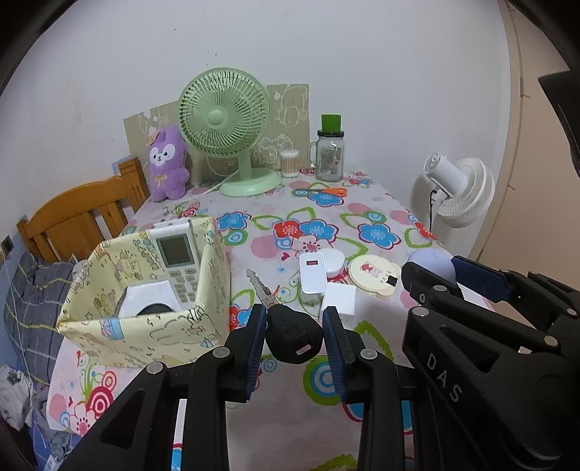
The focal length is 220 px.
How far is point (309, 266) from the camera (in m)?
0.24
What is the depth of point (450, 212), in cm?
63.1
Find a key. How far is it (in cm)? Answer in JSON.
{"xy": [293, 334], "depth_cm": 11.2}
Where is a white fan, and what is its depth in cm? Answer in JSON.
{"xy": [460, 191], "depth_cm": 59.4}
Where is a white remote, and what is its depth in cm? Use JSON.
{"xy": [175, 264], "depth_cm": 21.9}
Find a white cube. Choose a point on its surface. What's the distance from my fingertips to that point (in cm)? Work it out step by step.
Where the fingertips would meet: pixel (291, 311), depth ≈ 13.1 cm
White cube: pixel (339, 298), depth ≈ 25.4 cm
Forward = object depth - fingertip depth = 25.4 - 13.1 = 12.3 cm
Right of the fingertips ≈ 5.5 cm
Down from the fingertips ≈ 1.8 cm
Total distance = sqrt(forward^2 + right^2 + down^2) = sqrt(12.3^2 + 5.5^2 + 1.8^2) = 13.6 cm
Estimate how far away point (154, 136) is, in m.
0.51
